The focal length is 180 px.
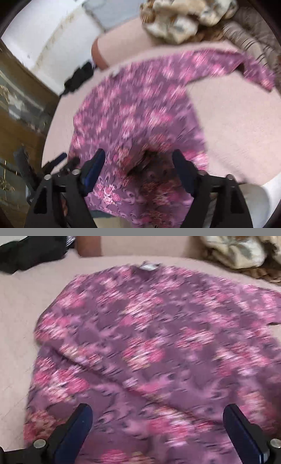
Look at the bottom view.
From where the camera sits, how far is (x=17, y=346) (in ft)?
0.799

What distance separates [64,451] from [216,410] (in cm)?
16.7

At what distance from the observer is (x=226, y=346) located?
0.839 ft

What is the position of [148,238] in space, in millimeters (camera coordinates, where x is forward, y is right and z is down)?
(515, 18, -374)

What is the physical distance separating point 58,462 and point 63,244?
0.609 metres

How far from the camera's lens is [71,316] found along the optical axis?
0.276 metres

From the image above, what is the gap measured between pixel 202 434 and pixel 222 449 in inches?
1.06

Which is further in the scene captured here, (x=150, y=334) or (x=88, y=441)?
(x=150, y=334)

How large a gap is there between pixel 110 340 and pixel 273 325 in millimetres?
343

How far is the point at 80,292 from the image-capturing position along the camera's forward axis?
0.322 m

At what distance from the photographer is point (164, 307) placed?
0.316m

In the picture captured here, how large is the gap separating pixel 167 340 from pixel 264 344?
0.174 m

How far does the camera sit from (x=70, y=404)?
183mm

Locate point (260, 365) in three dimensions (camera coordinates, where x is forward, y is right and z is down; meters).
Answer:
(0.225, 0.179, 0.022)

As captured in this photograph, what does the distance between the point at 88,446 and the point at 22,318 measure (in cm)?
27.3

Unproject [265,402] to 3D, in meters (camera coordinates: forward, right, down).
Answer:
(0.181, 0.158, 0.067)

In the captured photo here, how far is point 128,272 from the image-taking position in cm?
37.3

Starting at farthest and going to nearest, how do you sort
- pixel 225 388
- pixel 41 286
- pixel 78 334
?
1. pixel 41 286
2. pixel 78 334
3. pixel 225 388

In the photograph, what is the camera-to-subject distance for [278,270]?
470 millimetres

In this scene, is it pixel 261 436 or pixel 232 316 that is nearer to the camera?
pixel 261 436

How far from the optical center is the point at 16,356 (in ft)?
0.757

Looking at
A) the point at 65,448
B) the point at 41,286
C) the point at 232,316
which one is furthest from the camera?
the point at 41,286

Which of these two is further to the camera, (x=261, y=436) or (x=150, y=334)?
(x=150, y=334)
